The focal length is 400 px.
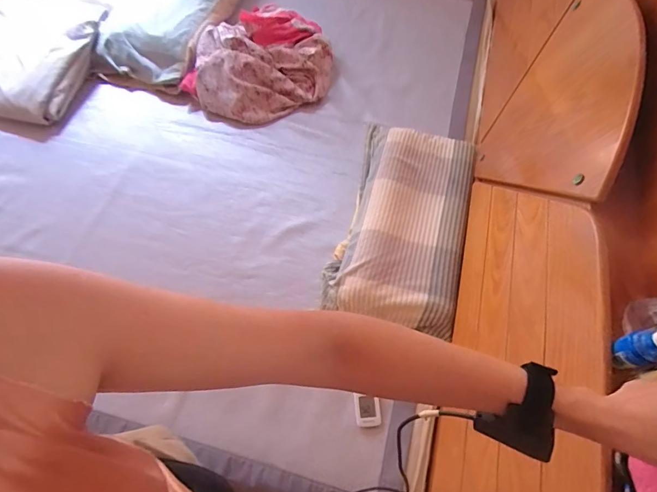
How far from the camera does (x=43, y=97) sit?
1.22 metres

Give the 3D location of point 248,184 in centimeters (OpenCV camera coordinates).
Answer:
(-23.8, -18.5, 118.9)

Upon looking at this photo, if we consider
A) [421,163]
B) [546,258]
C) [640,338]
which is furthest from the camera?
[421,163]

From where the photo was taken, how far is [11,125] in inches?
50.04

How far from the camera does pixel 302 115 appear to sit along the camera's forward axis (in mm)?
1324

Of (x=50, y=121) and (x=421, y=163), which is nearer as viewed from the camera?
(x=421, y=163)

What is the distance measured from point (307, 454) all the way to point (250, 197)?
68.5 centimetres

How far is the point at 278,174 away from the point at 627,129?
0.86 m

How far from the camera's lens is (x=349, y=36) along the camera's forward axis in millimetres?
1540

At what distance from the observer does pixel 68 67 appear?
120.0cm

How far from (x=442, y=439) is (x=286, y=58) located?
1174mm

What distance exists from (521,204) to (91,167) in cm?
113.9

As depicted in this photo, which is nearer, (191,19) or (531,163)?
(531,163)

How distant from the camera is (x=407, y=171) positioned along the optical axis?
3.584ft

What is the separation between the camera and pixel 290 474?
82.4 centimetres

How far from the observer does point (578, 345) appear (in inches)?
22.21

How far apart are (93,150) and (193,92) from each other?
0.35 m

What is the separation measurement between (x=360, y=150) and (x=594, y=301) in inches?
31.57

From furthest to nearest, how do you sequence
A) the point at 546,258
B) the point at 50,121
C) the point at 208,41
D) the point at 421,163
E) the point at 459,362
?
the point at 208,41, the point at 50,121, the point at 421,163, the point at 546,258, the point at 459,362

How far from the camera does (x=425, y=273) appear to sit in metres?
0.94

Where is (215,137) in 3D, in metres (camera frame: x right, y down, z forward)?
(-0.354, -0.338, 1.247)

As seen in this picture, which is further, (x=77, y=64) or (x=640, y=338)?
(x=77, y=64)

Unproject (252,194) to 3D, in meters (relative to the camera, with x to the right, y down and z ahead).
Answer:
(-0.221, -0.150, 1.158)
